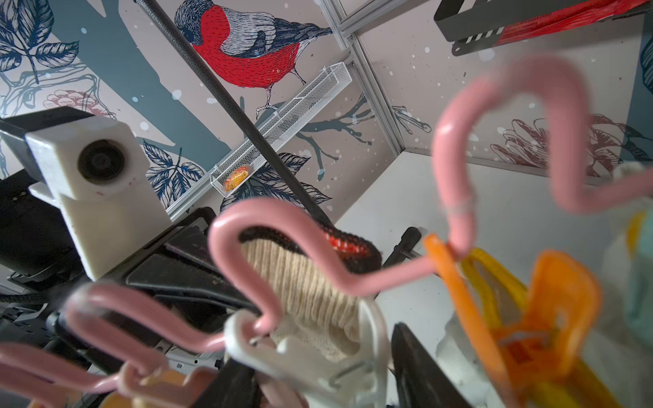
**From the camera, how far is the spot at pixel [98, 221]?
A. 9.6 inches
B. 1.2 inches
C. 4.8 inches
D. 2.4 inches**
C

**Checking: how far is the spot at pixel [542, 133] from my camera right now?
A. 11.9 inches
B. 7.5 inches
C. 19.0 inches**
C

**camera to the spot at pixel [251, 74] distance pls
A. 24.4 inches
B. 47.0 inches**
A

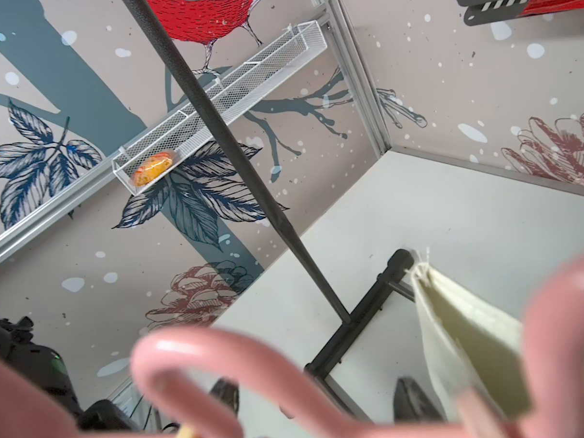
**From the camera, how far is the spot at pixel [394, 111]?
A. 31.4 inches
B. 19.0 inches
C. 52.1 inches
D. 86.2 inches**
A

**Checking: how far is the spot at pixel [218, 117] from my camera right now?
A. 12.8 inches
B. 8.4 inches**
A

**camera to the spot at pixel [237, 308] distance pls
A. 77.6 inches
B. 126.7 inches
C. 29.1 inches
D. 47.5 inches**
C

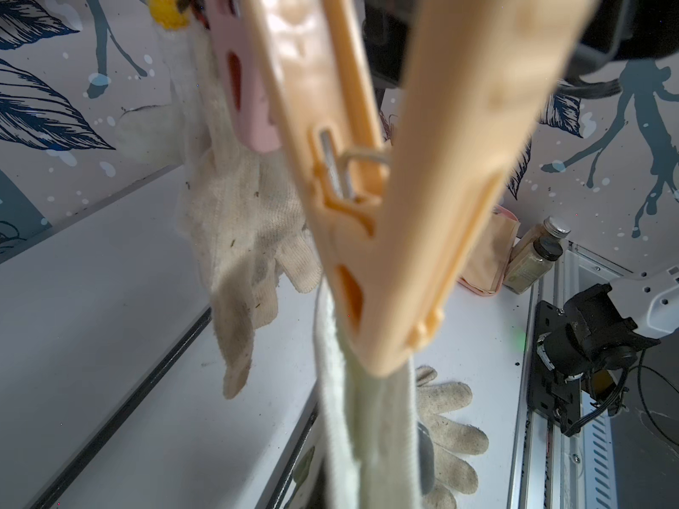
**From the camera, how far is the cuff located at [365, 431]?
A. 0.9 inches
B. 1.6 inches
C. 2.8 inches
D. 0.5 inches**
C

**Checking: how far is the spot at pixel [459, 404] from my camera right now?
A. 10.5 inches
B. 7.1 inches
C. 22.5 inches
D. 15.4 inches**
D

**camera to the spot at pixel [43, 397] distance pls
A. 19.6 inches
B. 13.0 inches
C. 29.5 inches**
B

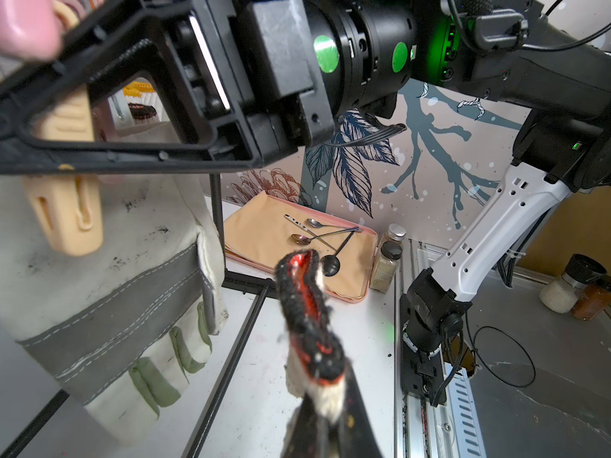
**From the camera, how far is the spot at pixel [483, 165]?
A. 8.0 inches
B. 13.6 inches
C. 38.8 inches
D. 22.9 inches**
D

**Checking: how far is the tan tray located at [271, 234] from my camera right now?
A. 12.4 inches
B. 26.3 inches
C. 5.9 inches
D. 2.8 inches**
B

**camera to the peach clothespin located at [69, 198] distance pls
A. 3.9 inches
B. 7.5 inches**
A

